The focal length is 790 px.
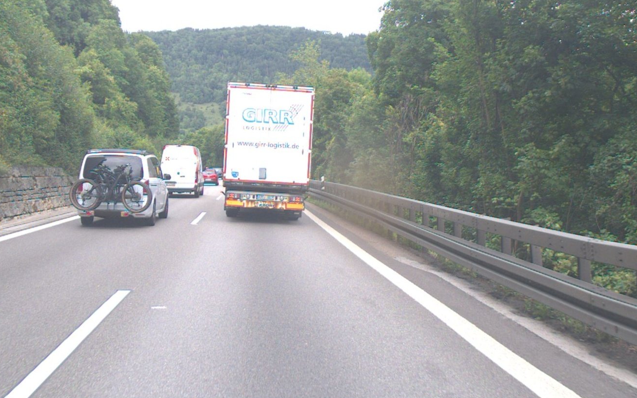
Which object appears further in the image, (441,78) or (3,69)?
(441,78)

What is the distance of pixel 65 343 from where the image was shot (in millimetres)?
6754

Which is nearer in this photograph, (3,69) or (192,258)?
(192,258)

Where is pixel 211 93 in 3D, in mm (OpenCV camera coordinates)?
(-3025, -2850, 22080)

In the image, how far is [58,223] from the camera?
67.3 feet

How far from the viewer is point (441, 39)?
31995mm

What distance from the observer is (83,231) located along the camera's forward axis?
60.1ft

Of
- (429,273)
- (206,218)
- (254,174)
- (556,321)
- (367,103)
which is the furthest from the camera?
(367,103)

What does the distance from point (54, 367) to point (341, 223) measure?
1937cm

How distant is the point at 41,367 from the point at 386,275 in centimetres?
711

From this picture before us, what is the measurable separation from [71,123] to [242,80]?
10.3 m

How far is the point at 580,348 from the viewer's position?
7518mm

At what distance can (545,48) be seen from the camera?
69.2ft

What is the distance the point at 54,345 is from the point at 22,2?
78.5 ft

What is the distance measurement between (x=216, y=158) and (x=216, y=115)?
123 centimetres

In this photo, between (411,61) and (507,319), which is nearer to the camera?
(507,319)

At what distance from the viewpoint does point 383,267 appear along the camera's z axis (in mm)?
13337

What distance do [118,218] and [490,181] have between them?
11.9 metres

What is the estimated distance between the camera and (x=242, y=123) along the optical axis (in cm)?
2214

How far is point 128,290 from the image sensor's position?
961 cm

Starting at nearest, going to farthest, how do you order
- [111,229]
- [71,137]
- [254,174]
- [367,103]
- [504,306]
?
[504,306], [111,229], [254,174], [71,137], [367,103]

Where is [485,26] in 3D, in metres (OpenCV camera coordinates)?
(5.11, -5.06, 24.30)

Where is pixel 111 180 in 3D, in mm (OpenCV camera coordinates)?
(-4785, -399, 18013)
